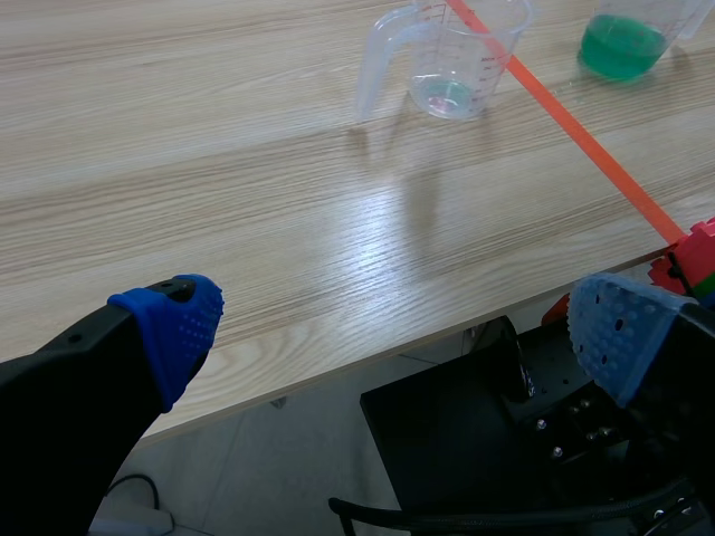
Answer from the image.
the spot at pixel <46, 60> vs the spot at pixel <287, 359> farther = The spot at pixel <46, 60>.
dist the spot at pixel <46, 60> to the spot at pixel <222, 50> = 15.7 cm.
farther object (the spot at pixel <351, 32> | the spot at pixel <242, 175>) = The spot at pixel <351, 32>.
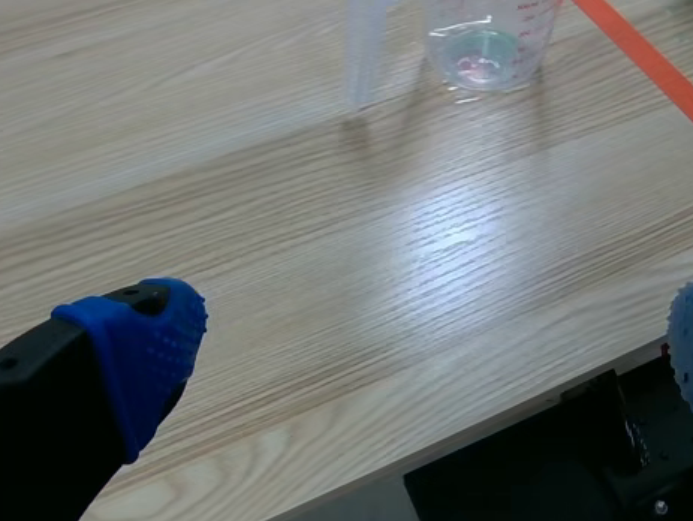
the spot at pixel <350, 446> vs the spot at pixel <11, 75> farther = The spot at pixel <11, 75>.
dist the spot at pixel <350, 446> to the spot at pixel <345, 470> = 1.0 cm.
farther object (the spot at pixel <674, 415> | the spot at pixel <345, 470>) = The spot at pixel <674, 415>.
